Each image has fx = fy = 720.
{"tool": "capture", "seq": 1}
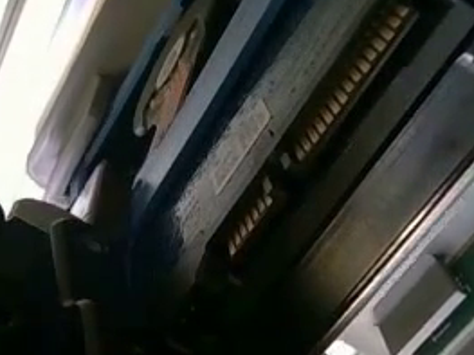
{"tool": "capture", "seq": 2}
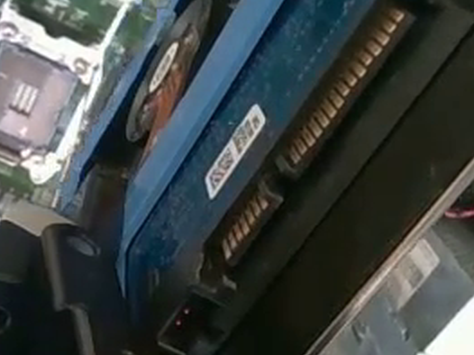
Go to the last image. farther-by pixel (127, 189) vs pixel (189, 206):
2.3 cm
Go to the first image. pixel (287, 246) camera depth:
10.7 cm
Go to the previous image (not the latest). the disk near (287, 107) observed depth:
10.9 cm
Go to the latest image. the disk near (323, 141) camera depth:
9.8 cm
